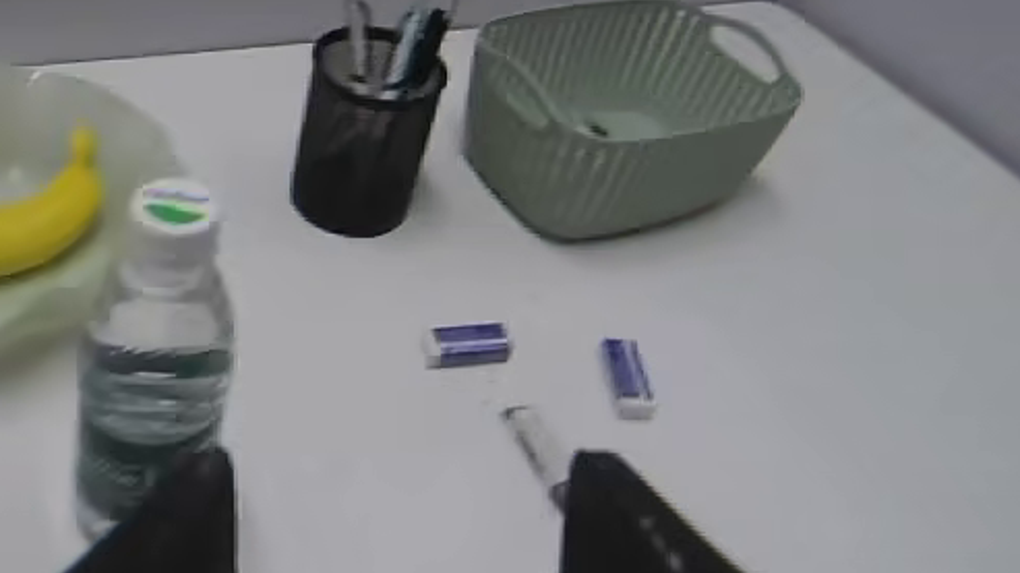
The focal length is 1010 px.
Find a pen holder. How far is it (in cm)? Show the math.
Position in the image: (363, 141)
Edges: (302, 120), (421, 155)
Apparent size = √((421 − 302)² + (155 − 120)²) = 124 px
Real size ≈ 7.3 cm
Distance = focal length × real size ÷ apparent size = 1010 × 7.3 ÷ 124 = 59.5 cm
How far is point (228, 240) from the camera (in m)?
0.599
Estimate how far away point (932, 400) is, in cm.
61.0
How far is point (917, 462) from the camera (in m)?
0.570
